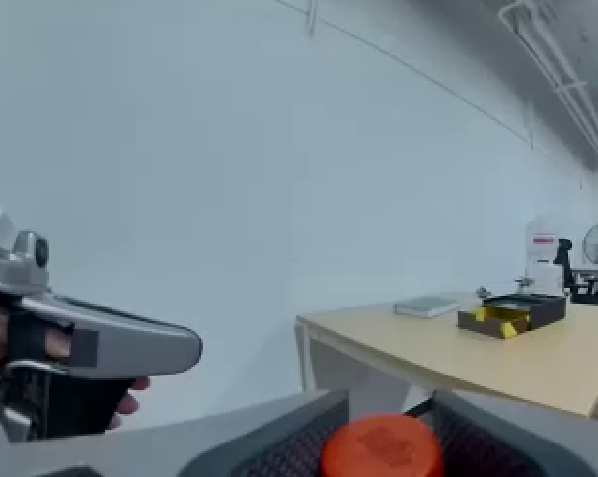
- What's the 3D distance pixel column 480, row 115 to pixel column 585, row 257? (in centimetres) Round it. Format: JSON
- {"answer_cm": 408}
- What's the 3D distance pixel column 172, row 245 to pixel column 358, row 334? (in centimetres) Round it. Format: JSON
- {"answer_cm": 72}
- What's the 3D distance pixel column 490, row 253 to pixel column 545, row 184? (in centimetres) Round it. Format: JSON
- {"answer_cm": 173}
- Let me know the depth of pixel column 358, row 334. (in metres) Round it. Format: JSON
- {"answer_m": 0.92}
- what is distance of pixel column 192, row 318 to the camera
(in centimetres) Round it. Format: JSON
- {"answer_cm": 110}
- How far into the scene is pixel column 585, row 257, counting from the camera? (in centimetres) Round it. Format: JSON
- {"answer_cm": 363}
